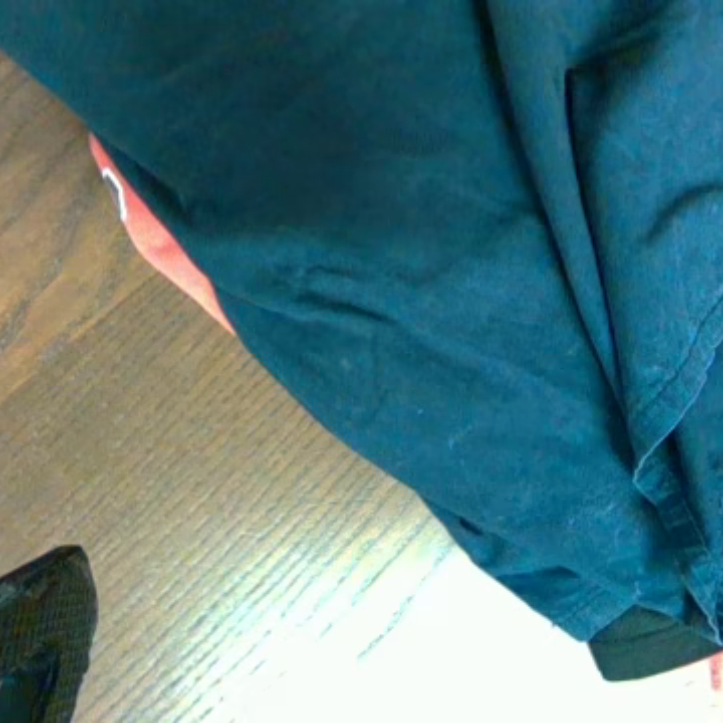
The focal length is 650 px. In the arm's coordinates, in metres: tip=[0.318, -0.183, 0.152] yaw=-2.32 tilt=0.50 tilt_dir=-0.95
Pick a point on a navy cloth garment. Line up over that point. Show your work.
Navy cloth garment: at (557, 217)
Going straight down, the gripper lands at: (365, 472)
Gap right in the image ≈ 0.059 m
Gap up in the image ≈ 0.089 m
Image right, in the arm's axes = (cos(yaw), sin(yaw)) = (cos(-2.32), sin(-2.32)) = (-0.681, -0.732)
Image up, in the arm's axes = (-sin(yaw), cos(yaw)) = (0.732, -0.681)
Move = gap right × image right + gap up × image up = 0.059 × (-0.681, -0.732) + 0.089 × (0.732, -0.681) = (0.025, -0.104) m
New position = tip + move = (0.318, -0.183) + (0.025, -0.104) = (0.343, -0.287) m
Distance to move = √(0.025² + (-0.104)²) = 0.107 m
Lined up already (within 0.02 m)? 0.107 ≥ 0.02, so no
